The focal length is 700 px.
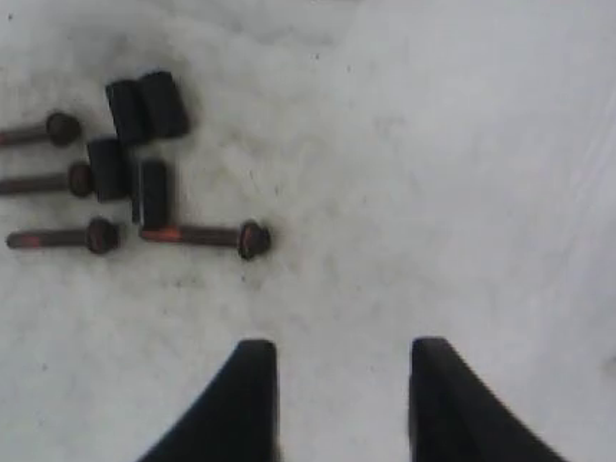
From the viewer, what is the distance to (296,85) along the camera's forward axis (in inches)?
13.86

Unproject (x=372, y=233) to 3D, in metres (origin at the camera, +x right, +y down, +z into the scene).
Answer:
(0.031, 0.001, 0.338)

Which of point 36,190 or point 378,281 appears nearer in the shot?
point 378,281

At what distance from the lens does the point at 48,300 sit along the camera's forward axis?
1.360ft

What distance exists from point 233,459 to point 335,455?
0.280 metres

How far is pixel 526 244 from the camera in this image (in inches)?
12.21

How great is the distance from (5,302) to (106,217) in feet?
0.284

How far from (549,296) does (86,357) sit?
25.3 centimetres

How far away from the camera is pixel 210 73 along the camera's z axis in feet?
1.218

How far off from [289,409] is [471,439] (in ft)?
0.925

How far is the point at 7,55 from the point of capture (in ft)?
1.388

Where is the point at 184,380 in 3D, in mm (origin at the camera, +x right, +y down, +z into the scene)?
(-65, 79, 381)

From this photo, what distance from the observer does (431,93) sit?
1.069 feet

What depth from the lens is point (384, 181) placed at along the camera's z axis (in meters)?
0.335

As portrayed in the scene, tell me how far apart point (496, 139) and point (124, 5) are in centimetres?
21.9

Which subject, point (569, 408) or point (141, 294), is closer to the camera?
point (569, 408)

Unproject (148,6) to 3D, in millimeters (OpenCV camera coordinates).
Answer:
(-87, -123, 385)

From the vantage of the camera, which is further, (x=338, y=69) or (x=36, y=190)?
(x=36, y=190)

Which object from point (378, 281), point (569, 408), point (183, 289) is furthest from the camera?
point (183, 289)

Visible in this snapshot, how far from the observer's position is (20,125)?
420 mm

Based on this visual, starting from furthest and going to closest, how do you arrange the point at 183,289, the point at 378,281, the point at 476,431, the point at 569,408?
the point at 183,289 → the point at 378,281 → the point at 569,408 → the point at 476,431

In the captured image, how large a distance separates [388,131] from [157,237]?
135 millimetres

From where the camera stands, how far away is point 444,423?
92 millimetres
